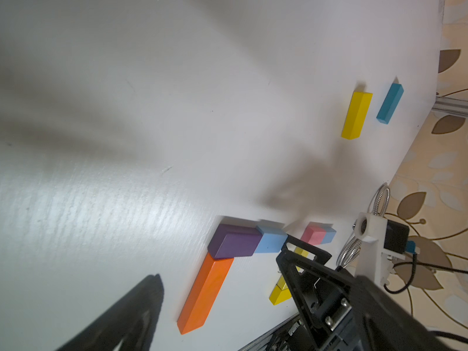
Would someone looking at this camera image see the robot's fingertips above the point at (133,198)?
No.
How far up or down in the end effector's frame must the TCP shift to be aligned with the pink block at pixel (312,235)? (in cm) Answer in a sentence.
In the tool frame, the vertical correction needed to align with the pink block at pixel (312,235) is 15.4 centimeters down.
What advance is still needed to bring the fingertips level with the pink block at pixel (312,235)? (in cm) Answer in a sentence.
The approach depth from the fingertips to the pink block at pixel (312,235) is about 19.7 centimeters.
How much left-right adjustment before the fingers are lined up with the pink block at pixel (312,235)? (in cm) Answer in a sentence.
Centering the tool tip on the pink block at pixel (312,235) calls for a sideways translation of 9.6 centimeters right.
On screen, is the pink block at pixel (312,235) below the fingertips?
No.
